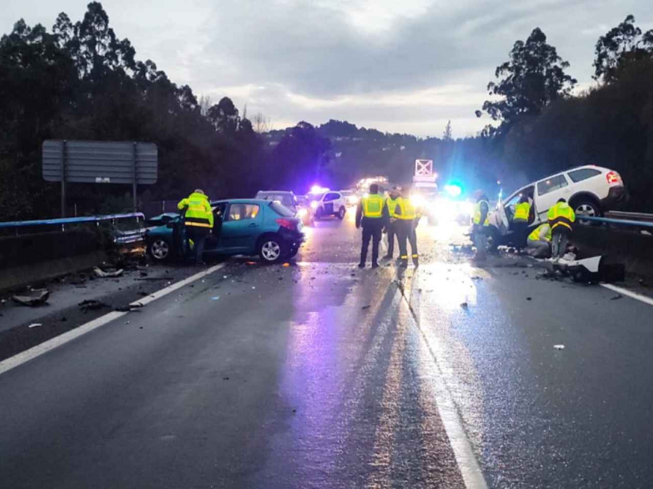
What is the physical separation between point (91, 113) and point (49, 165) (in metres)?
36.5

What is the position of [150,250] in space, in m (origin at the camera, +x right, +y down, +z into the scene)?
(-4.09, 0.15, 18.61)

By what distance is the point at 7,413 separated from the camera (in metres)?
6.10

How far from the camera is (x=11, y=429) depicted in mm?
5689

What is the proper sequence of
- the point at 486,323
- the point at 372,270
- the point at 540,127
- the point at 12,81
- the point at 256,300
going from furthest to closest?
the point at 540,127 > the point at 12,81 > the point at 372,270 > the point at 256,300 > the point at 486,323

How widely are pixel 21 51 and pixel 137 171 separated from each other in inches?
1352

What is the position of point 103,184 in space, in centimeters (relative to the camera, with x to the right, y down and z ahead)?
(-1221, -328, 4381)

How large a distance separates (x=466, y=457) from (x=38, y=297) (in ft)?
29.0

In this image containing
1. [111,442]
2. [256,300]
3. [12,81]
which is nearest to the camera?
[111,442]

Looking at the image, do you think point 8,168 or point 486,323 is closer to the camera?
point 486,323

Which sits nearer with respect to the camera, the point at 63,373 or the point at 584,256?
the point at 63,373

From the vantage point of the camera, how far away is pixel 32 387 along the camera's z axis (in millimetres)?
6894

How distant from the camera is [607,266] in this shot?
1484 centimetres

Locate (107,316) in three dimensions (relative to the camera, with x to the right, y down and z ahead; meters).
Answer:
(-2.96, 0.97, 10.86)

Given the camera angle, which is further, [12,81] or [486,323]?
[12,81]

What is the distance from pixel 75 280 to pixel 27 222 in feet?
4.58

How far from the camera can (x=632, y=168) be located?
1781 inches

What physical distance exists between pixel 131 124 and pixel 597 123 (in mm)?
28557

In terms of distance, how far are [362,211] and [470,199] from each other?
3114 cm

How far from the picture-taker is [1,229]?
16539mm

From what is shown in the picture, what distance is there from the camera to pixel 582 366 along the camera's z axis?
7645 millimetres

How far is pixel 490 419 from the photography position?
590 centimetres

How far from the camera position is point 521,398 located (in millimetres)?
6517
